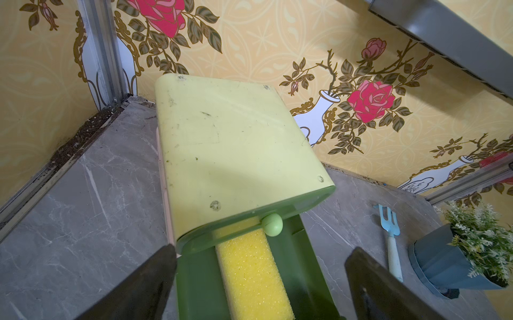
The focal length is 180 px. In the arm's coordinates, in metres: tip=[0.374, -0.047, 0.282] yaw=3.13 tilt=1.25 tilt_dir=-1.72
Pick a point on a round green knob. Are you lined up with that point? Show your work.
Round green knob: pixel (271, 222)
Going straight down, the gripper lands at: (194, 307)
Error right in the picture ≈ 0.048 m
Error up in the picture ≈ 0.059 m
Picture right, in the arm's axes = (cos(yaw), sin(yaw)) = (cos(3.13), sin(3.13)) = (-1.000, 0.012)
Picture up, in the arm's axes = (-sin(yaw), cos(yaw)) = (-0.012, -1.000)
Move = error right × picture right + error up × picture up = 0.048 × (-1.000, 0.012) + 0.059 × (-0.012, -1.000) = (-0.049, -0.058) m
Target = tip + move = (0.374, -0.047) + (-0.049, -0.058) = (0.325, -0.105) m
Length of the move = √((-0.049)² + (-0.058)²) = 0.076 m
Lined up (within 0.02 m)? 0.076 ≥ 0.02, so no
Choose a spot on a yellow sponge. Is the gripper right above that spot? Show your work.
Yellow sponge: pixel (257, 297)
Going straight down, the gripper lands at: (194, 307)
Error right in the picture ≈ 0.065 m
Error up in the picture ≈ 0.004 m
Picture right, in the arm's axes = (cos(yaw), sin(yaw)) = (cos(3.13), sin(3.13)) = (-1.000, 0.012)
Picture up, in the arm's axes = (-sin(yaw), cos(yaw)) = (-0.012, -1.000)
Move = error right × picture right + error up × picture up = 0.065 × (-1.000, 0.012) + 0.004 × (-0.012, -1.000) = (-0.065, -0.003) m
Target = tip + move = (0.374, -0.047) + (-0.065, -0.003) = (0.309, -0.050) m
Length of the move = √((-0.065)² + (-0.003)²) = 0.065 m
Lined up (within 0.02 m)? 0.065 ≥ 0.02, so no
